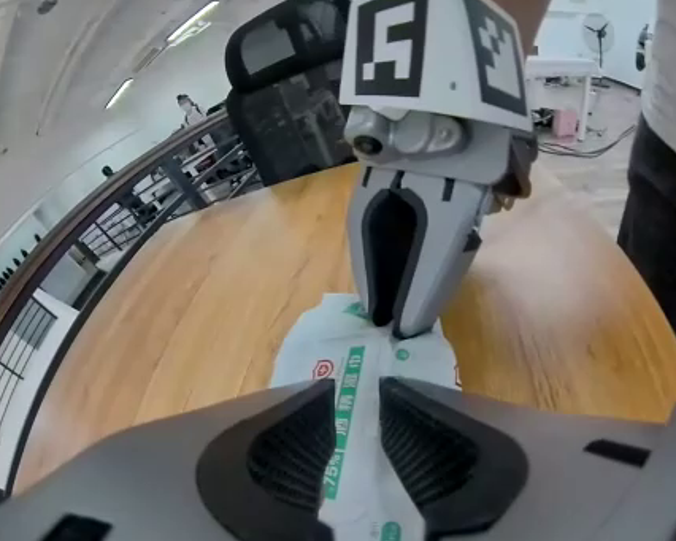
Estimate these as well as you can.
### How far is the pack near 327,354 away from the surface at 261,86 (cm)?
~65.0 centimetres

### So how far away from us is the pack near 327,354 in this picture (cm)?
~15.6 centimetres

### From this vantage point, how far off is the surface at 572,305 (cm)?
~14.0 centimetres

### What is the distance between the camera and the surface at 262,262 (cm)?
~33.6 centimetres

### What's the z-distance of the surface at 368,137 from the camera (cm)?
~11.9 centimetres

### So how far is the surface at 454,69 from the surface at 572,305 (cm)?
~19.3 centimetres

